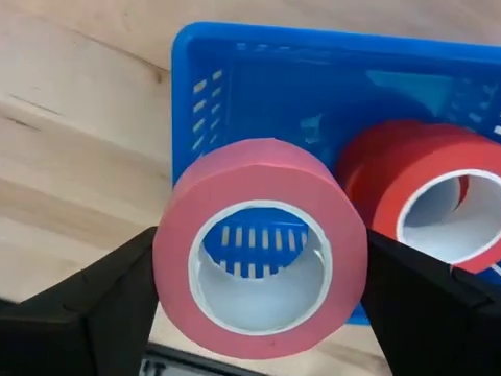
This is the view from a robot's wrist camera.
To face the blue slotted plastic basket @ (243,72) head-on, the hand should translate 5 millimeters to the left and 50 millimeters up.
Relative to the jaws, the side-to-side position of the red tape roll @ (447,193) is 90 millimeters to the right.
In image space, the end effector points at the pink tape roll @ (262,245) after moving down.
